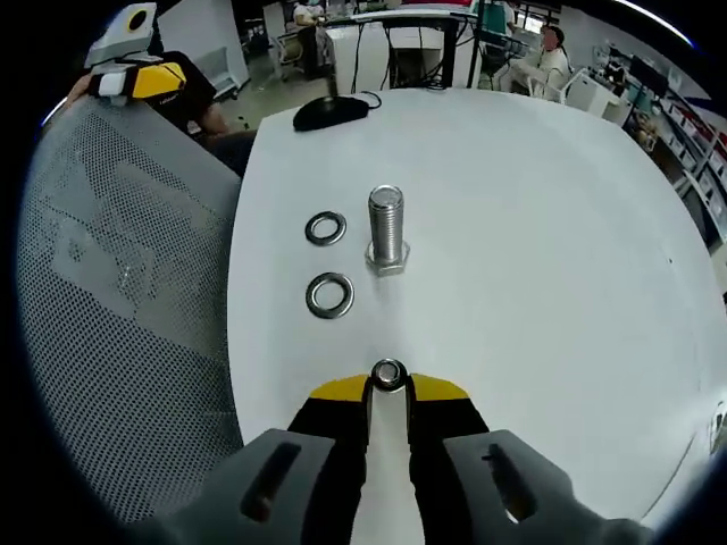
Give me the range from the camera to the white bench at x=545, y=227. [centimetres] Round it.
~19 cm

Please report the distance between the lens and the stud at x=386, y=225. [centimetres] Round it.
~13 cm

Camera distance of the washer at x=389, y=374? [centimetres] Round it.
~13 cm

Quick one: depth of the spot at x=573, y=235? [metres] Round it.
~0.19 m

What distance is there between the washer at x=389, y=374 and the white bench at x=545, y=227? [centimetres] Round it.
~20 cm

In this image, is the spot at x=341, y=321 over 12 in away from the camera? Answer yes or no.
No

